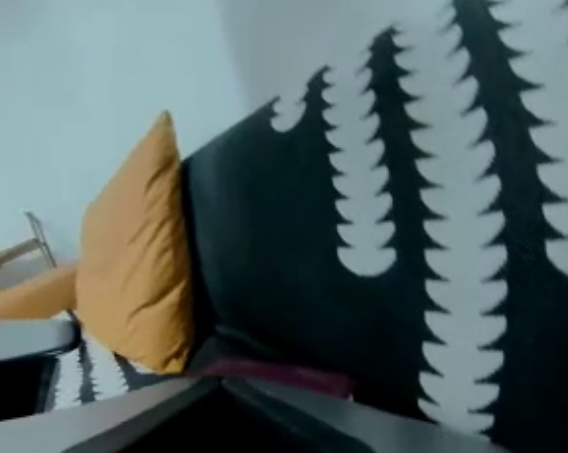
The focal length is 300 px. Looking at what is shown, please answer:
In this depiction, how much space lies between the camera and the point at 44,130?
1.117 metres

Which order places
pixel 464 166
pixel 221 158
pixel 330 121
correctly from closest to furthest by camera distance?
pixel 464 166 → pixel 330 121 → pixel 221 158

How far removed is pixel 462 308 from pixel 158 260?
0.353 meters

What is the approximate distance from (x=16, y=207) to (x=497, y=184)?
1.632 metres

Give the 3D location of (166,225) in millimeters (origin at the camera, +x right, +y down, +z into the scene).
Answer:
(-162, -2, 390)

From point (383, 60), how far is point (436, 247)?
0.137 m

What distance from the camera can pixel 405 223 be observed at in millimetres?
204

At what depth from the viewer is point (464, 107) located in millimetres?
170

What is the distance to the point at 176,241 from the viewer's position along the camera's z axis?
1.297 ft

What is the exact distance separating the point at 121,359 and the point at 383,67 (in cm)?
54.0

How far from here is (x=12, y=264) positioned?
3.741ft

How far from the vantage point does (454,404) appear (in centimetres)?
17.7

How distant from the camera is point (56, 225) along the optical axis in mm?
1200

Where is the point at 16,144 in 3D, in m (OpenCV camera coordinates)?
(-1.246, -0.406, 1.034)

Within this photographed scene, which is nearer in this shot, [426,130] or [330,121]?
[426,130]

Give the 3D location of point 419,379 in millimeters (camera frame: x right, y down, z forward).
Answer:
(101, 108, 199)

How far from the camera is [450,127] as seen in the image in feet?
0.582

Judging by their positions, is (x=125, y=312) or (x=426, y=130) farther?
(x=125, y=312)

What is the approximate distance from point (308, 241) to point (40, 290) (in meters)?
1.004

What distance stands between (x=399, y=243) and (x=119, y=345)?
452 millimetres

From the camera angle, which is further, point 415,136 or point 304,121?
point 304,121

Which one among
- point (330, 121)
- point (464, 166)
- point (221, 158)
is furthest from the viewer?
point (221, 158)

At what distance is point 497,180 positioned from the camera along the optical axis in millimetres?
161
